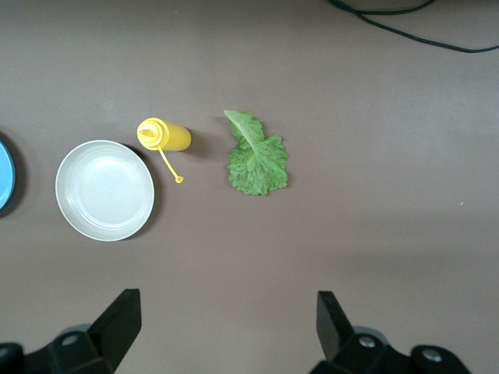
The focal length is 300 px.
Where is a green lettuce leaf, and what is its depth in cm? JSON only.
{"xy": [259, 159], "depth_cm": 55.4}
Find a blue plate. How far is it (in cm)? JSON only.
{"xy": [8, 173], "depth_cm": 59.7}
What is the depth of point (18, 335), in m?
0.66
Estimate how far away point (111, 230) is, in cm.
60.1
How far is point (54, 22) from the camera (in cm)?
57.2
